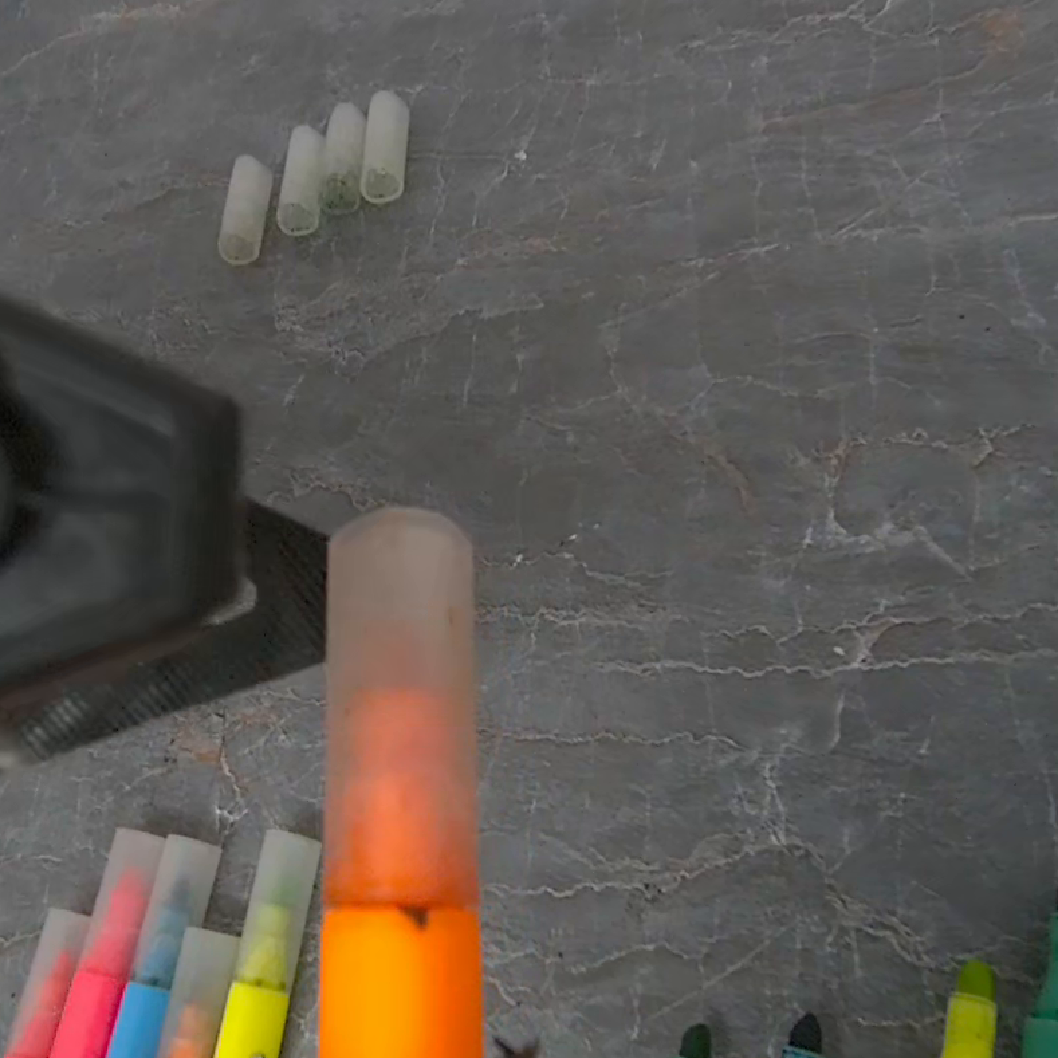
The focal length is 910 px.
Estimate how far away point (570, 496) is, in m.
0.254
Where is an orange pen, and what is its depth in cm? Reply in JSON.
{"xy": [404, 1033], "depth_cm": 7.8}
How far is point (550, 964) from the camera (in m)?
0.211
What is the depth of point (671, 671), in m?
0.227
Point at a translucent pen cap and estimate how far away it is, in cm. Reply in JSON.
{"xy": [404, 759], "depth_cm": 8.4}
